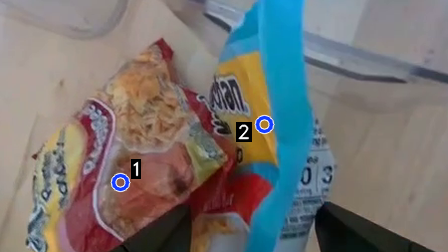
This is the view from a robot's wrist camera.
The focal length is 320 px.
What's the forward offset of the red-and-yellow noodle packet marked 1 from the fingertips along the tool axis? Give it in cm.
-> 1.2 centimetres
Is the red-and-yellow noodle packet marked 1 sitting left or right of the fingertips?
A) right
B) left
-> B
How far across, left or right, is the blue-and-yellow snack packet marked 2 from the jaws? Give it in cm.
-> 0.2 centimetres to the right
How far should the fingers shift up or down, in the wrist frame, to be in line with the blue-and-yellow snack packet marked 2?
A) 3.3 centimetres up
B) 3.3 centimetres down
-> A
